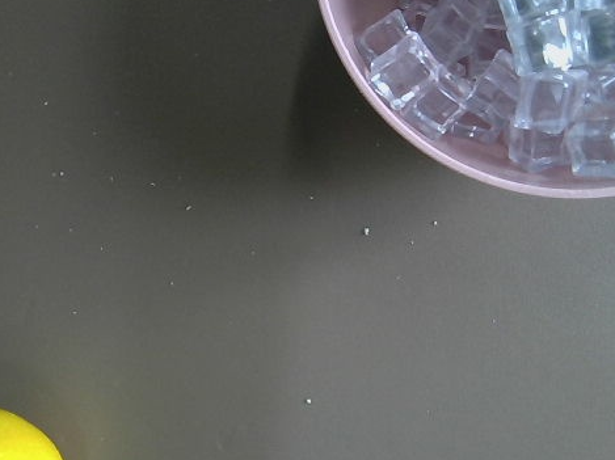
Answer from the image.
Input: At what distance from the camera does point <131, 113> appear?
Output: 33 centimetres.
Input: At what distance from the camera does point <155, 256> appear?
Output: 34 centimetres.
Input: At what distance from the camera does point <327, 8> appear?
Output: 23 centimetres.
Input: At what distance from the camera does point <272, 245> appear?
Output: 33 centimetres.
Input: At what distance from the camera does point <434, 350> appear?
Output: 33 centimetres.
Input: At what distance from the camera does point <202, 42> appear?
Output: 33 centimetres.
